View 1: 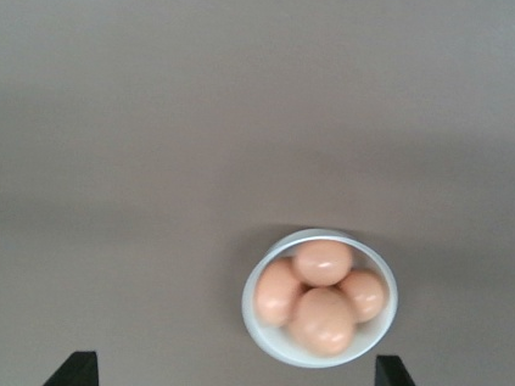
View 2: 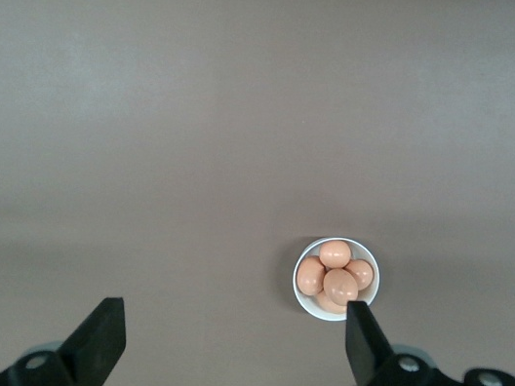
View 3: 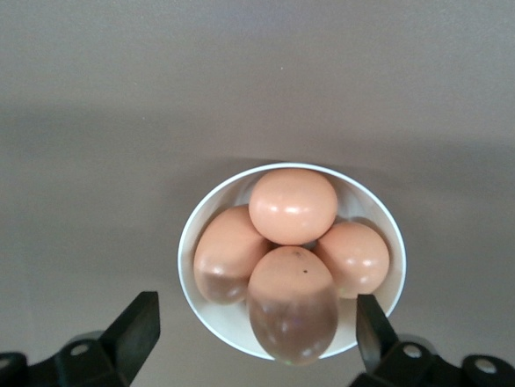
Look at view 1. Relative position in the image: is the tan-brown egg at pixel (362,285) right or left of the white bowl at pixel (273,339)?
Right

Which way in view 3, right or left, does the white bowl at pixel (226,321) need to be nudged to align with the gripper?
Right

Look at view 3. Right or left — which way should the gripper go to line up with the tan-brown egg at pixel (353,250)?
Right

